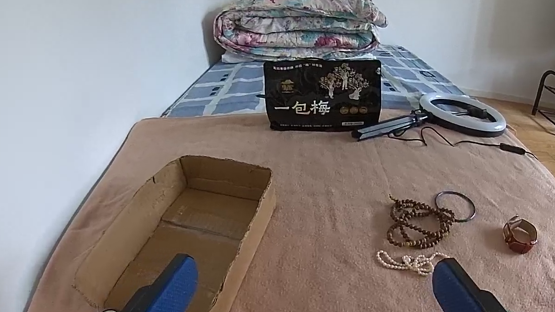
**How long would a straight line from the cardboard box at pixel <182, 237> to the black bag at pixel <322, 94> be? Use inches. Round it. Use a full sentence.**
Between the cardboard box at pixel <182, 237> and the black bag at pixel <322, 94>, the distance is 15 in.

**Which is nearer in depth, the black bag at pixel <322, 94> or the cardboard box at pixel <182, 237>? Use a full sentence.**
Measured from the camera, the closer of the black bag at pixel <322, 94> and the cardboard box at pixel <182, 237> is the cardboard box.

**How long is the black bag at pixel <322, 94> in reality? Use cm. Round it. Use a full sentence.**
The length of the black bag at pixel <322, 94> is about 24 cm.

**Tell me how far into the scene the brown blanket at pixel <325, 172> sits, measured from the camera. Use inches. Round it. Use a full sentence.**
Looking through the camera, the brown blanket at pixel <325, 172> is about 19 in away.

